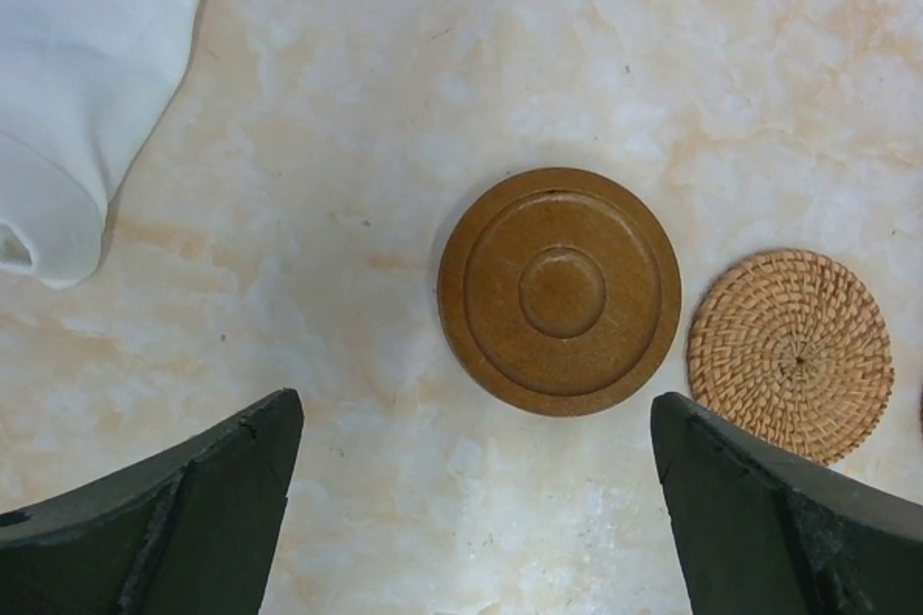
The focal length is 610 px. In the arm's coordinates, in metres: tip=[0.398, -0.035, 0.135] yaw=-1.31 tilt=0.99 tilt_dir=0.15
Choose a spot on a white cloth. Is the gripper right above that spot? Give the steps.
White cloth: at (61, 82)
Where the gripper would land: (436, 403)
Error right in the picture ≈ -0.145 m
Error up in the picture ≈ 0.121 m
Picture right, in the arm's axes = (cos(yaw), sin(yaw)) = (cos(-1.31), sin(-1.31)) = (0.258, -0.966)
Picture up, in the arm's axes = (-sin(yaw), cos(yaw)) = (0.966, 0.258)
Move = error right · picture right + error up · picture up = -0.145 · (0.258, -0.966) + 0.121 · (0.966, 0.258) = (0.079, 0.171) m
New position = tip + move = (0.398, -0.035) + (0.079, 0.171) = (0.477, 0.136) m
Length of the move = √(0.079² + 0.171²) = 0.188 m
Lined up (within 0.02 m)? 0.188 ≥ 0.02, so no
